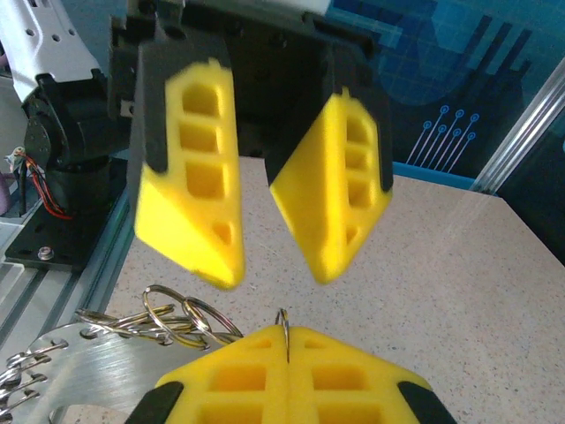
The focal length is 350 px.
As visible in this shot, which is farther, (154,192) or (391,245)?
(391,245)

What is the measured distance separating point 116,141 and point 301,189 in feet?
0.883

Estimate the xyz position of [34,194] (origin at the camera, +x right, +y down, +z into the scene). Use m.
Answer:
(-0.294, -0.025, 0.404)

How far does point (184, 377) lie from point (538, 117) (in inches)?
33.84

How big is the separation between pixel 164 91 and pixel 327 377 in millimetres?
80

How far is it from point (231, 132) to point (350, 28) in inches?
3.17

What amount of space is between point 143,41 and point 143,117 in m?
0.053

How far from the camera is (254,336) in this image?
3.28 inches

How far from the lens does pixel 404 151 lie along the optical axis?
75.5 centimetres

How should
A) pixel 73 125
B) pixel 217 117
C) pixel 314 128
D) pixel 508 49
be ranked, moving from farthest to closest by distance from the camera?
pixel 508 49
pixel 73 125
pixel 314 128
pixel 217 117

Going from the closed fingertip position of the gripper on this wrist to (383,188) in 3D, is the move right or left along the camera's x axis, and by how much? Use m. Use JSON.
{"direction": "right", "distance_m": 0.034}

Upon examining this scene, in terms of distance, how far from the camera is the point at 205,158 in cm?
9.3

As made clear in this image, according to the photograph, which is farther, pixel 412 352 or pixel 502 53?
pixel 502 53

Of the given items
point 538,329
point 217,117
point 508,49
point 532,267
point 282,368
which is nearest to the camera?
point 282,368

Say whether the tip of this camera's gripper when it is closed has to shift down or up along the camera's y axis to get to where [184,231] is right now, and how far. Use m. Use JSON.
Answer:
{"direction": "up", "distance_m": 0.030}

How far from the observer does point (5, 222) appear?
1.186 ft

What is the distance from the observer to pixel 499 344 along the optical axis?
420mm

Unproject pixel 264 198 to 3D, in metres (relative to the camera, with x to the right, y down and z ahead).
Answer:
(-0.029, -0.026, 0.520)

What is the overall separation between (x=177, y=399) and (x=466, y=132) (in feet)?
2.684

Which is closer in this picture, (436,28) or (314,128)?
(314,128)

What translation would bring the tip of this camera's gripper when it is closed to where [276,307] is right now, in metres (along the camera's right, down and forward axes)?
(-0.009, 0.065, 0.281)

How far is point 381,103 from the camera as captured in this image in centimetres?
13.1

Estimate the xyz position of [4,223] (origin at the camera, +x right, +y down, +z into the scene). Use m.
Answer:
(-0.293, 0.009, 0.359)

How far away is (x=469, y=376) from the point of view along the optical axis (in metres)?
0.371

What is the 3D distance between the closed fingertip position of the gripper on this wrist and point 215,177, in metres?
0.050

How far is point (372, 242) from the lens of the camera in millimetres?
509

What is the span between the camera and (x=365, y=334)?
0.378 m
